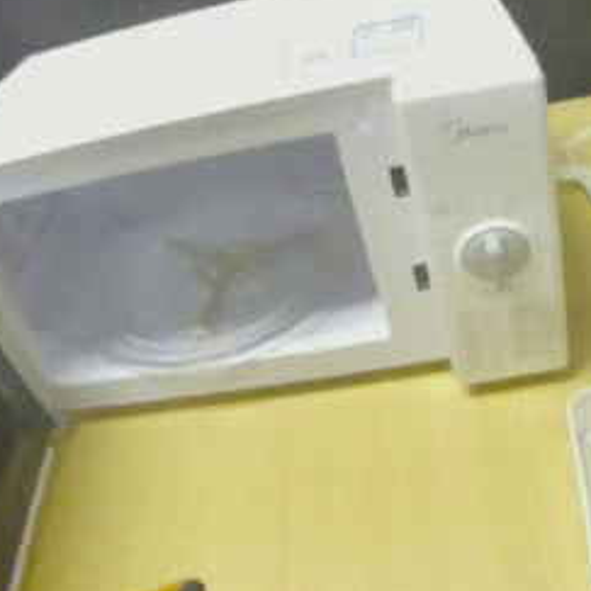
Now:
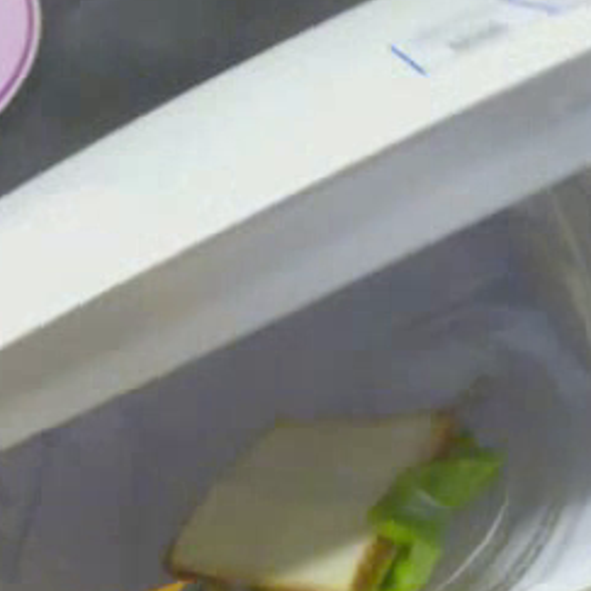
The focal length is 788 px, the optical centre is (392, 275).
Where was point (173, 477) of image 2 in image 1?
[125, 244]
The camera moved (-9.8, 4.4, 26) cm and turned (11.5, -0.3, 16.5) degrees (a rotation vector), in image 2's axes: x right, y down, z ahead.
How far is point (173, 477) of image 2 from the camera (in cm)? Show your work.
Match in image 1: (125, 244)
Lens distortion: too large to triangulate
Depth: about 43.1 cm
